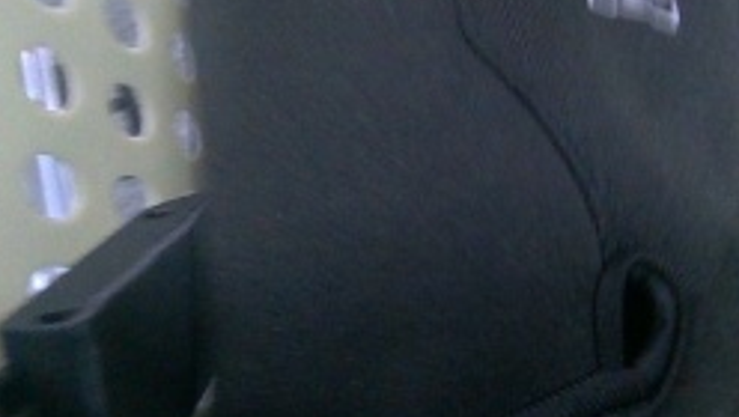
How far is pixel [454, 141] from where the picture was taken? [centimeters] Roughly is fine. 9 centimetres
Say the depth of the black glove at [463, 227]. [centimeters] Roughly is fine. 9 centimetres
Please give distance of the black glove at [463, 227] from pixel [320, 367]. [centimeters] Roughly is fine. 3 centimetres
Could you estimate how far pixel [25, 266] is from the camera? [centimeters] Roughly is fine. 8 centimetres
Depth estimate for pixel [546, 290], please. [centimeters] Roughly is fine. 9 centimetres
How far off is pixel [546, 290] from pixel [16, 174]? [centimeters] Roughly is fine. 7 centimetres
